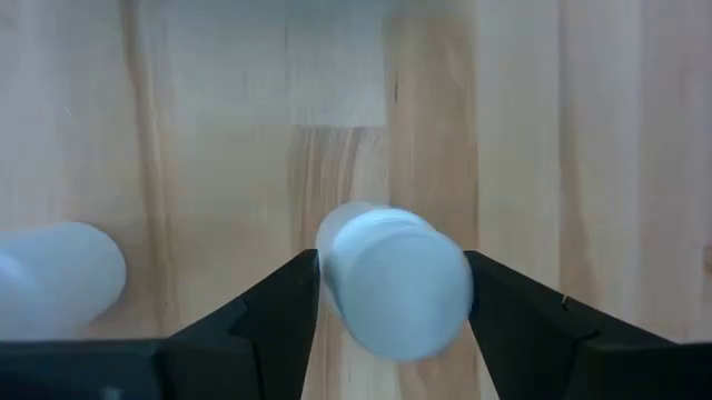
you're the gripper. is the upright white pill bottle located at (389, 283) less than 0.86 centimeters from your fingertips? No
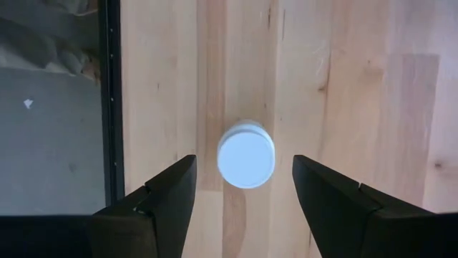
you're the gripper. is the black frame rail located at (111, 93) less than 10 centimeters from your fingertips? No
